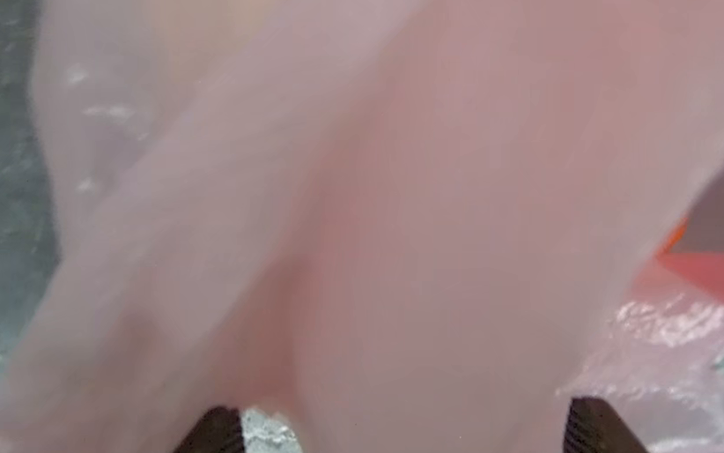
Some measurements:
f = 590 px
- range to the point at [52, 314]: 14.7 centimetres
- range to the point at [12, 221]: 14.3 centimetres
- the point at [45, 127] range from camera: 14.1 centimetres
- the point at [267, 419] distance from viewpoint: 16.0 centimetres
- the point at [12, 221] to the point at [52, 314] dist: 2.2 centimetres
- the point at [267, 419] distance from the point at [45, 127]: 8.4 centimetres
